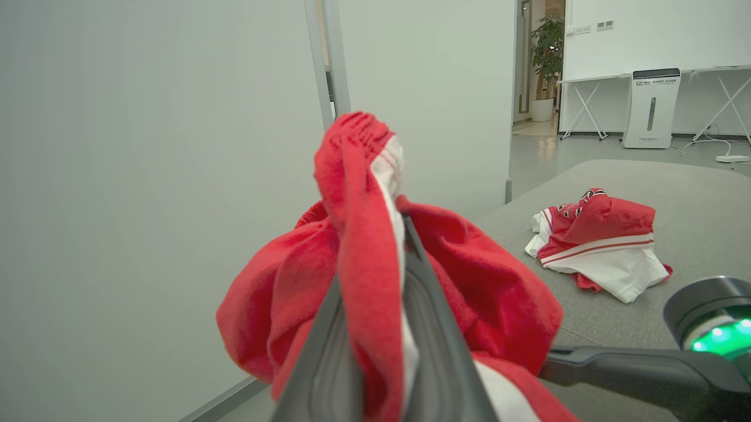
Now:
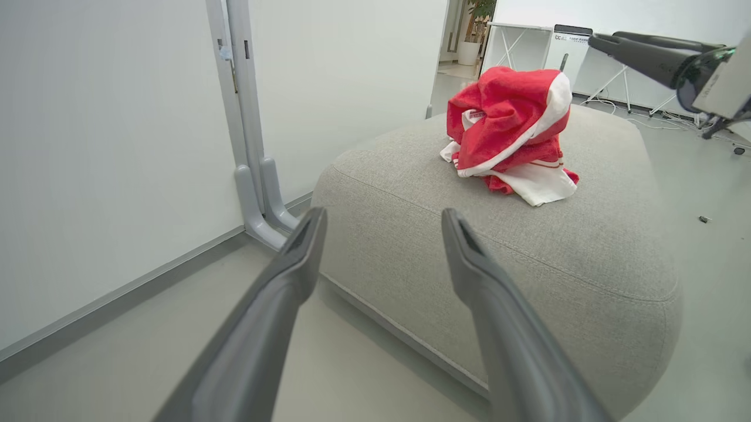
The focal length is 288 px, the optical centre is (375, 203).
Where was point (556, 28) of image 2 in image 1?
[635, 75]
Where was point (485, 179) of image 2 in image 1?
[573, 276]
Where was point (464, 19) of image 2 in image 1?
[532, 80]
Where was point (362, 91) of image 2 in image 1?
[443, 181]
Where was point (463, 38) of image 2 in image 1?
[534, 97]
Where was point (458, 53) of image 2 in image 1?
[531, 112]
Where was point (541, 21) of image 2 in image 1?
[617, 70]
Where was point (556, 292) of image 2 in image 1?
hidden
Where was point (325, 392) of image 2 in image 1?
out of view
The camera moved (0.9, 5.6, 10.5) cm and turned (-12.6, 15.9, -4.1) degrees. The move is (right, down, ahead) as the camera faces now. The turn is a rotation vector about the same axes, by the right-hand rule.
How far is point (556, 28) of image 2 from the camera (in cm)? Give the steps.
In image 1: (635, 75)
Lens distortion: too large to triangulate
Depth ≈ 257.1 cm
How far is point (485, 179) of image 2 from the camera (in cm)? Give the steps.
In image 1: (573, 276)
Lens distortion: small
Corrected for the turn = (573, 276) rotated by (12.6, -15.9, 4.1) degrees = (465, 215)
Shift in y = 215 - 179 = 36 px
Pixels from centre = 215 - 203 = 12 px
Depth = (focal length · move down - pixels from centre · move ahead) / shift = (288 · 5.6 - 12 · 10.5) / 36 = (1612.8 - 126) / 36 = 1486.8 / 36 = 41.3 cm
